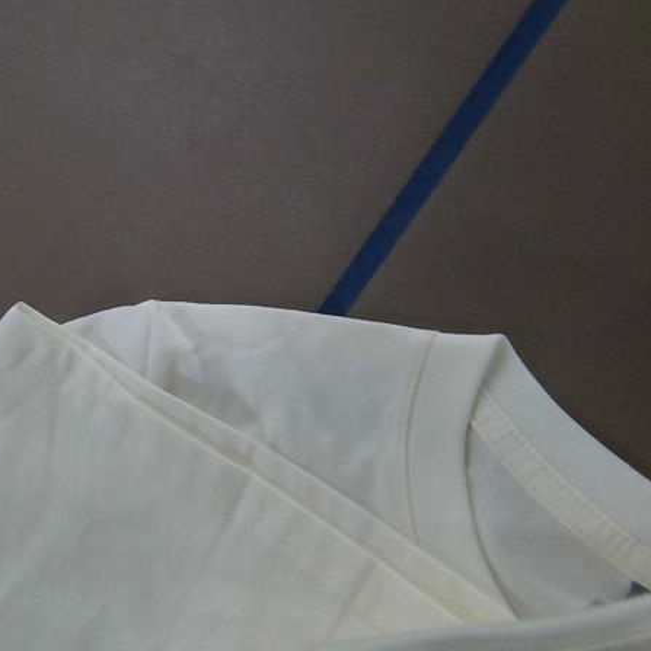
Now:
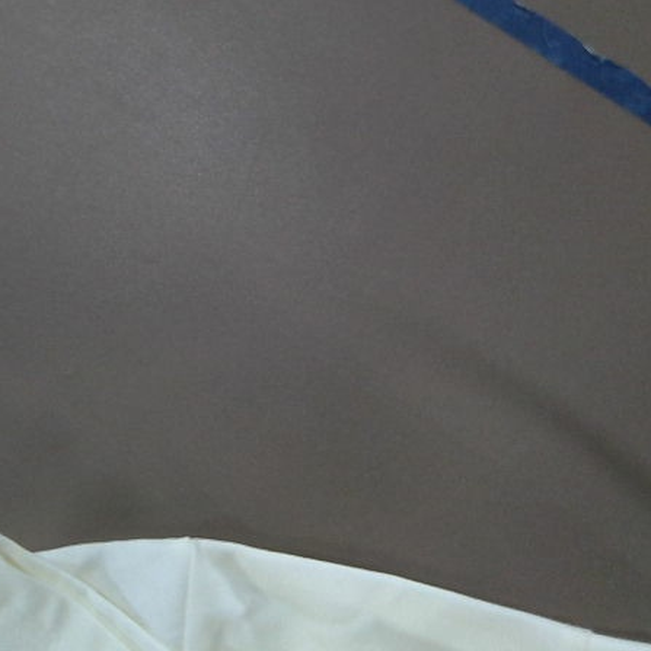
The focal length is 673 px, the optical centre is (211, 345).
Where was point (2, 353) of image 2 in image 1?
out of view
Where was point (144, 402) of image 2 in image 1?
[40, 99]
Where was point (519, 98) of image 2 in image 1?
out of view
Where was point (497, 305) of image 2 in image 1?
out of view
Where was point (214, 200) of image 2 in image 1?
out of view
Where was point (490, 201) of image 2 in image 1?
out of view
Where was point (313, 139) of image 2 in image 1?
out of view
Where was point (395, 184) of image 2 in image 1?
out of view
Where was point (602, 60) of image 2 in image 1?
out of view
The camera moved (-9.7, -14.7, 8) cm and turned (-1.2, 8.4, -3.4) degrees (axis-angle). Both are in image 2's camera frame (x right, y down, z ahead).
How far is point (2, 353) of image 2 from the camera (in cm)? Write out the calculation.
Same point in image 1: out of view, so can't triangulate
Depth ≈ 23.2 cm
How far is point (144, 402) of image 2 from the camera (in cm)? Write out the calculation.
Same point in image 1: (40, 99)
Lens distortion: small
Corrected for the turn = (40, 99) rotated by (1.2, -8.4, 3.4) degrees = (-55, 57)
Disparity in y = 57 − 402 = -345 px
Pixels from centre = 57 − 345 = -288 px
Depth = (focal length × move down − pixels from centre × move ahead) / disparity = (673 × (-14.7) − (-288) × 8) / (-345) = (-9893.1 − (-2304)) / (-345) = -7589.1 / (-345) = 22.0 cm
